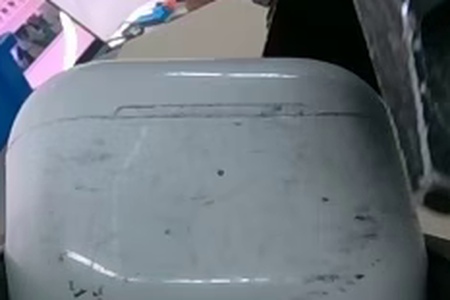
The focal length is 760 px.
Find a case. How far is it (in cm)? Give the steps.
Location: (215, 221)
Edges: (5, 234), (416, 215)
Apparent size = √((416 - 5)² + (234 - 215)²) = 411 px
True size ≈ 4.8 cm
Depth = focal length × true size / apparent size = 760 × 4.8 / 411 = 8.9 cm
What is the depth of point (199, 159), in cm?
8.9
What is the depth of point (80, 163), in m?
0.09
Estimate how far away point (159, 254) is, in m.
0.08
